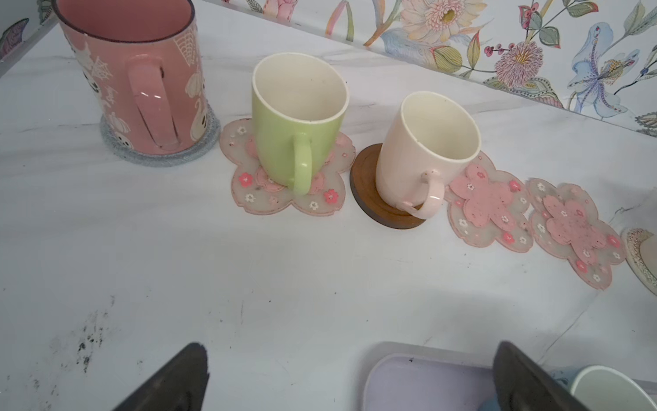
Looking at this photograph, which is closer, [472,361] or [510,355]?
[510,355]

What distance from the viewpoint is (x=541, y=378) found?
7.4cm

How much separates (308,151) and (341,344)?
0.511 feet

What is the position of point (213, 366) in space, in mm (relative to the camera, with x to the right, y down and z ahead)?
(-85, 112, 235)

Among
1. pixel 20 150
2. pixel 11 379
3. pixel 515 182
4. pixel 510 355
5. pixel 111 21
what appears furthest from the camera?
pixel 515 182

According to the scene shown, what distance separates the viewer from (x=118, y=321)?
0.776 ft

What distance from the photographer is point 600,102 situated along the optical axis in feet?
1.931

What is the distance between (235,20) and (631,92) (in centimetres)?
78.3

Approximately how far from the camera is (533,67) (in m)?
0.539

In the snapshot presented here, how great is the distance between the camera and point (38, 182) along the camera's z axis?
0.273 meters

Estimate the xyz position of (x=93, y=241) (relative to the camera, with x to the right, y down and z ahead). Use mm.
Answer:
(-191, 27, 259)

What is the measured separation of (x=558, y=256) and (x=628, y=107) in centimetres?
50.2

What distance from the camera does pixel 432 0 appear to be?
46.6 centimetres

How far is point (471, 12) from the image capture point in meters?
0.475

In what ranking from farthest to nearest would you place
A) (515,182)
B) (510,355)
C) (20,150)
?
1. (515,182)
2. (20,150)
3. (510,355)

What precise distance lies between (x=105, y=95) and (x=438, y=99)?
0.927ft

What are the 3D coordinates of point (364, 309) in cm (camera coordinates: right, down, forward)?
(3.5, 8.9, 27.8)

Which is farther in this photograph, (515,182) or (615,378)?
(515,182)

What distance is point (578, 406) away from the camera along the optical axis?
0.065m

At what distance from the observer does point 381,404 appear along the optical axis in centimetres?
24.1

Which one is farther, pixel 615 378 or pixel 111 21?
pixel 111 21

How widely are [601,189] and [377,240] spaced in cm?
42.2

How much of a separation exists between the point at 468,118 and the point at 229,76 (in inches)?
11.64
